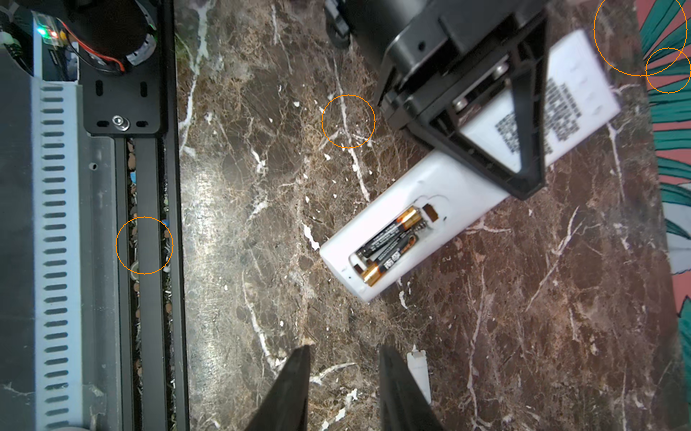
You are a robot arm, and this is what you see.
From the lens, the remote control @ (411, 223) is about 5.8 inches away.
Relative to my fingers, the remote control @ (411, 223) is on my right.
